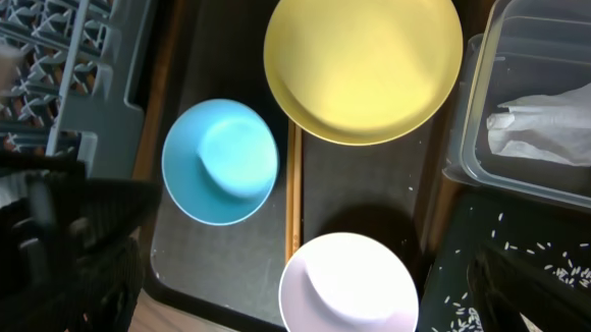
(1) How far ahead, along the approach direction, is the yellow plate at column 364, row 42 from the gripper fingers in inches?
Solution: About 10.8 inches.
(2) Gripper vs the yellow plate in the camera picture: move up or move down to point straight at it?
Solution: Up.
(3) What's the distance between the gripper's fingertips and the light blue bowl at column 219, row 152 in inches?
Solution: About 11.0 inches.
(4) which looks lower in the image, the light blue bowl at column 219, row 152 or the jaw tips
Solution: The jaw tips.
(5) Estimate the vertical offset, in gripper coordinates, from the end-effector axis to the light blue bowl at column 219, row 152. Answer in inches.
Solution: Down 3.3 inches.
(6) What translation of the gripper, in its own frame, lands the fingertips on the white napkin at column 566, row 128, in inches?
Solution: Right 8.6 inches; down 1.1 inches; forward 7.2 inches.
